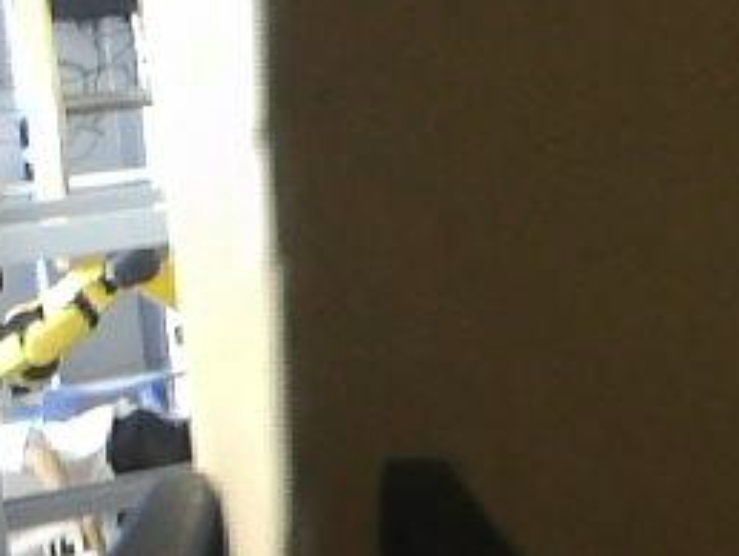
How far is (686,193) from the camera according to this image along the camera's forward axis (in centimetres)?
11.1

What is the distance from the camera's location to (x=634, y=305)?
0.112 m

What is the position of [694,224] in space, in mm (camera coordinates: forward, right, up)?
(112, 25, 4)

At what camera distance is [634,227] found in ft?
0.362

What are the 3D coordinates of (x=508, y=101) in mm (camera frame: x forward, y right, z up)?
(106, 10, 13)

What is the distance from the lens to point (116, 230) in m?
1.763

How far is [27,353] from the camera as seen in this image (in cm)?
323.0

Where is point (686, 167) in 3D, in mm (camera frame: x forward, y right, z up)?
(110, 24, 9)

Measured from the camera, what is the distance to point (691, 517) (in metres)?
0.118

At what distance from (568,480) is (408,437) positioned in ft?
0.046

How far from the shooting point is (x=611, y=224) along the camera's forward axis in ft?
0.361

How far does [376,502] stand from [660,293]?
1.08 inches

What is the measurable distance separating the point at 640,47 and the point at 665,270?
0.018 metres

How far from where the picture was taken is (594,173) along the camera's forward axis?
10.9 centimetres

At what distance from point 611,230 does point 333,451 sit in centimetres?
2.7

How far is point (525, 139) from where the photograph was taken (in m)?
0.107
